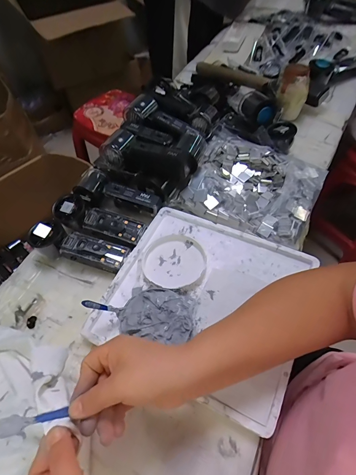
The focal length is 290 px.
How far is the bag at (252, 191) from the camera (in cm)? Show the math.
Edges: (183, 190), (307, 233)
Actual size ≈ 23.8 cm
Apparent size = √((307 - 183)² + (233 - 190)²) = 131 px
Distance from the camera = focal length × actual size / apparent size = 290 × 23.8 / 131 = 52.7 cm
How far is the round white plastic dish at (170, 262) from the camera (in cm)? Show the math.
Edges: (141, 262), (206, 262)
Actual size ≈ 10.4 cm
Apparent size = 206 - 141 = 65 px
Distance from the camera = focal length × actual size / apparent size = 290 × 10.4 / 65 = 46.4 cm
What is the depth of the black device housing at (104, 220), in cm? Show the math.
Edges: (54, 204), (138, 241)
Actual size ≈ 16.0 cm
Apparent size = √((138 - 54)² + (241 - 204)²) = 92 px
Distance from the camera = focal length × actual size / apparent size = 290 × 16.0 / 92 = 50.4 cm
